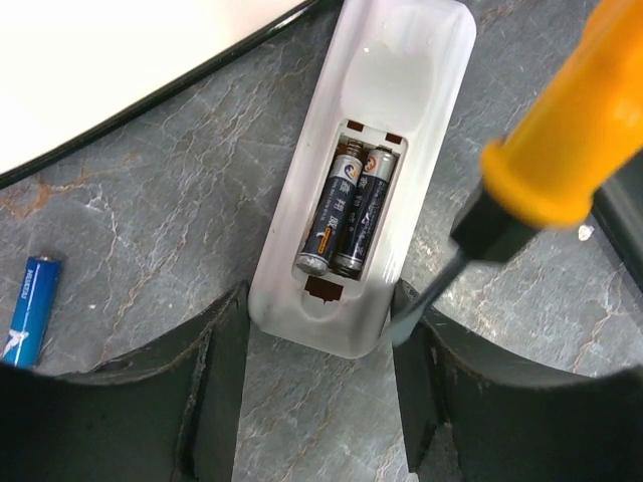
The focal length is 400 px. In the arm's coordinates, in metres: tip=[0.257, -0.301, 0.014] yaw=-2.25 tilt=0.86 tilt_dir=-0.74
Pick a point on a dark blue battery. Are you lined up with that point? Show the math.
Dark blue battery: pixel (36, 293)
Spot straight below the gripper: (321, 293)
Gap right in the picture: about -0.101 m
Gap up in the picture: about 0.002 m
Picture right, in the arm's axes = (cos(yaw), sin(yaw)) = (cos(-2.25), sin(-2.25)) = (-0.628, -0.778)
Picture up, in the arm's axes = (-sin(yaw), cos(yaw)) = (0.778, -0.628)
Move = gap right * picture right + gap up * picture up = -0.101 * (-0.628, -0.778) + 0.002 * (0.778, -0.628) = (0.065, 0.077) m
New position = tip + move = (0.257, -0.301) + (0.065, 0.077) = (0.322, -0.224) m
Distance to move = sqrt(0.065^2 + 0.077^2) = 0.101 m
Lined up (within 0.02 m)? 0.101 >= 0.02, so no
